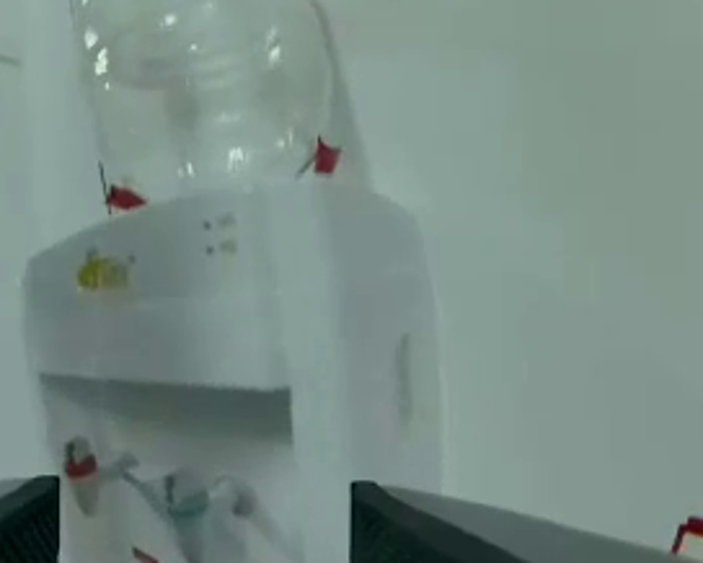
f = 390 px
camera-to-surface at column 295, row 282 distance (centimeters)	17
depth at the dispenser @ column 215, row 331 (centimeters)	19
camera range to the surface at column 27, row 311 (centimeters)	25
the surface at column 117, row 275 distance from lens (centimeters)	21
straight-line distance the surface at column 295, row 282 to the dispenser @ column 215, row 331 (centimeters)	5
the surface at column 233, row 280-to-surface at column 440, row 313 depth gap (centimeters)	26
